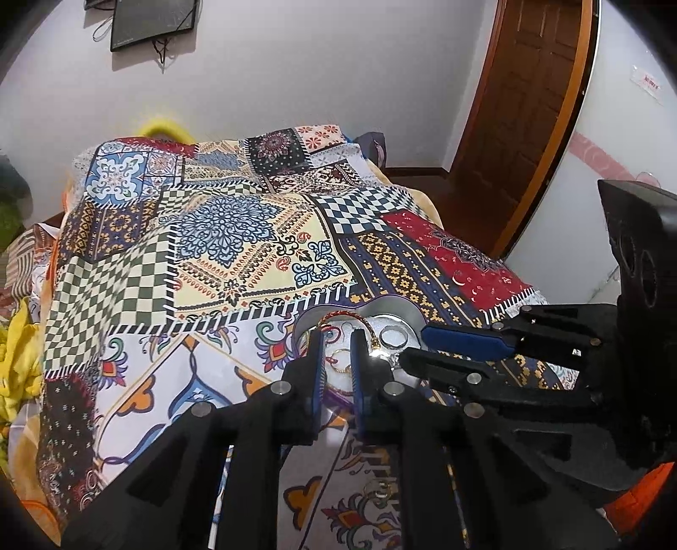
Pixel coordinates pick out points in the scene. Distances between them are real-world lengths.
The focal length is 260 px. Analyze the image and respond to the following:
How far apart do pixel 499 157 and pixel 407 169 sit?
2.419 feet

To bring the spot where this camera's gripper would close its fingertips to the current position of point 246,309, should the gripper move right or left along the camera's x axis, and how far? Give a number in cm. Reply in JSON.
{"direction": "left", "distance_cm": 7.8}

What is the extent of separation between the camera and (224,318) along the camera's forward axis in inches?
7.85

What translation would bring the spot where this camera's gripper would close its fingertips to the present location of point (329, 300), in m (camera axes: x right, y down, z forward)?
(-0.008, -0.010, 0.104)

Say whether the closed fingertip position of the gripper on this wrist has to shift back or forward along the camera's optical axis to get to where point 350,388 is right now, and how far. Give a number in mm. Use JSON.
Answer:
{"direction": "forward", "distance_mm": 28}

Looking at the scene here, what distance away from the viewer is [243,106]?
103.7 centimetres

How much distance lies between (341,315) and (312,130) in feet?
2.022

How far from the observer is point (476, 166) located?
1.687 meters

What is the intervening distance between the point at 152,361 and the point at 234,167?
53.2 cm

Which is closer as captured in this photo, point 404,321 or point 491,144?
point 404,321

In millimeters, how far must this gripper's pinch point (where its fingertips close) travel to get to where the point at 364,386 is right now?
50

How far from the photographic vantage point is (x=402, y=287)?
25.0cm

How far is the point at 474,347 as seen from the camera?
128mm

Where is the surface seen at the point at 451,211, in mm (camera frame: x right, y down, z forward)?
(800, -437, 1706)

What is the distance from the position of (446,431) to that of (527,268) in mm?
1264

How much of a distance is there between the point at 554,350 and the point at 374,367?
102 mm

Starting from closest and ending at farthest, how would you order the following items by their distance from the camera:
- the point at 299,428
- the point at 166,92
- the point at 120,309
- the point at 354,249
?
1. the point at 299,428
2. the point at 120,309
3. the point at 354,249
4. the point at 166,92

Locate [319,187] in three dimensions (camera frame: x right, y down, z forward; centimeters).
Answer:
(-4.2, -18.2, 53.5)

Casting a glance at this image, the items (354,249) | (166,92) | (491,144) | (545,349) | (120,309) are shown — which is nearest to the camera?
(545,349)

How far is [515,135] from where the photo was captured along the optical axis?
4.233 ft

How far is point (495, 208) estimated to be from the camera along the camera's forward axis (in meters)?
1.618

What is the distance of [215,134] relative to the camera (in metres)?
1.069

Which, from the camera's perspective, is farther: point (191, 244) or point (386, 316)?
point (191, 244)

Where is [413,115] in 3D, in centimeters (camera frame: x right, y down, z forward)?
(51.4, -108.9, 151.1)

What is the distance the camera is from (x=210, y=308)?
7.97 inches

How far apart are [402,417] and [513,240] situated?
1287mm
